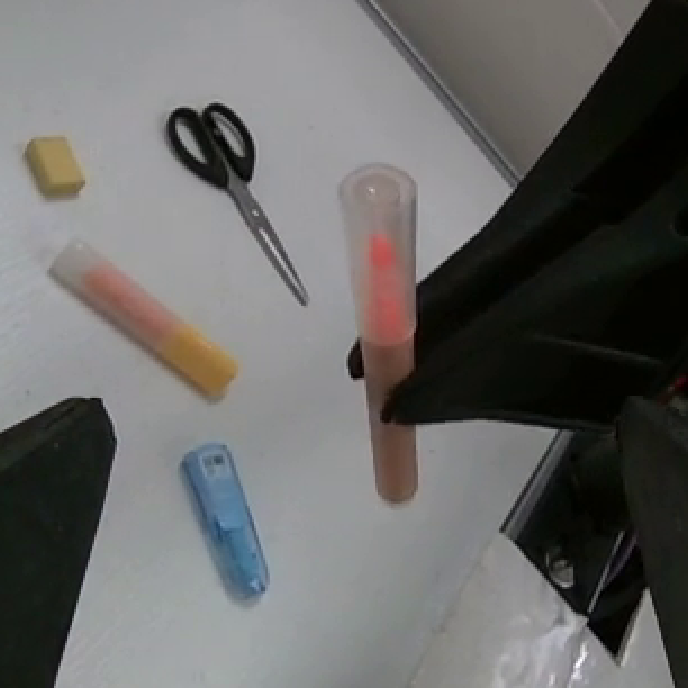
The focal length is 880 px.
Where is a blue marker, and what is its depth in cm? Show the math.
Position in the image: (207, 468)
Opposite edges: (201, 449), (254, 597)
Size in the image = √((254 − 201)² + (597 − 449)²) = 157 px
Real size ≈ 8.3 cm
Distance = focal length × real size ÷ size in the image = 880 × 8.3 ÷ 157 = 46.5 cm
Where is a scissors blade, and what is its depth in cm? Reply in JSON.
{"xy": [264, 232], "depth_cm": 59.8}
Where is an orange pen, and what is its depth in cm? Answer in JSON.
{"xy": [387, 259], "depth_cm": 16.4}
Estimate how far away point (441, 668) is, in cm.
51.7
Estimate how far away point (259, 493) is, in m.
0.502
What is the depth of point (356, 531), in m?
0.532
